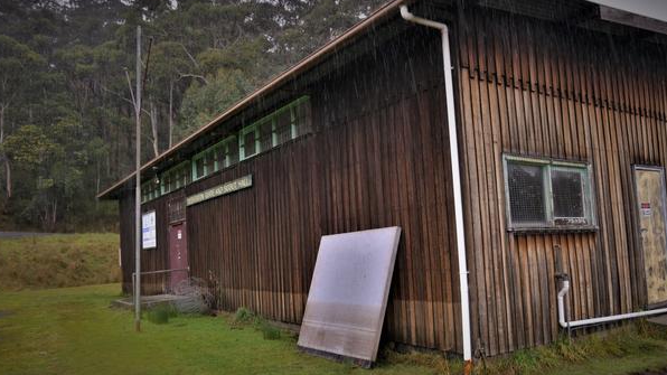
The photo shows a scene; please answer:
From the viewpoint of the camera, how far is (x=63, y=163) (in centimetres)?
4716

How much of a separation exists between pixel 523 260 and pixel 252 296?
6262 millimetres

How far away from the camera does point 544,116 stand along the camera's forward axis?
23.7 ft

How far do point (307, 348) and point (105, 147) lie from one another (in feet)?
156

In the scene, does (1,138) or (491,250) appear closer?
(491,250)

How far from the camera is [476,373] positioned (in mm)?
5926

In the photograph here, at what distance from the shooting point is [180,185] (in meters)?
16.0

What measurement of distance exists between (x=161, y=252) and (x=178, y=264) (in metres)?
1.81

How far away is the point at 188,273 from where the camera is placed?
49.7ft

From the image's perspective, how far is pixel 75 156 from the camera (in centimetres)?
4944

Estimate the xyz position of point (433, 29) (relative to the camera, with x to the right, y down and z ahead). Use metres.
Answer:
(1.19, -1.88, 6.80)

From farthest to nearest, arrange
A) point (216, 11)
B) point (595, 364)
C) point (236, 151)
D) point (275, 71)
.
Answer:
point (216, 11), point (275, 71), point (236, 151), point (595, 364)

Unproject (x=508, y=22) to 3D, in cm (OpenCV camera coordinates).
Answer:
(220, -206, 717)

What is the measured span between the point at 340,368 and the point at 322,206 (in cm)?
296

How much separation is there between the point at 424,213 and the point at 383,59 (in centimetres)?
221

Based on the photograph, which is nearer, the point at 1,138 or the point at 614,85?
the point at 614,85

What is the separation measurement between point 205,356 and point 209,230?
591 centimetres

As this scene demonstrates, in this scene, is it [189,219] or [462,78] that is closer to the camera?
[462,78]

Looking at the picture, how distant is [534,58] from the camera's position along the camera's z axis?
7309 mm

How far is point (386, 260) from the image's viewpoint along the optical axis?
7090 mm

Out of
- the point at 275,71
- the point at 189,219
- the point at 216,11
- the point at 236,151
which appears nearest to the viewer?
the point at 236,151

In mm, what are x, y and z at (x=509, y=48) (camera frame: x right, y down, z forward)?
(2187, -1722, 7093)

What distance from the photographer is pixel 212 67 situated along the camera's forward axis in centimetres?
4601
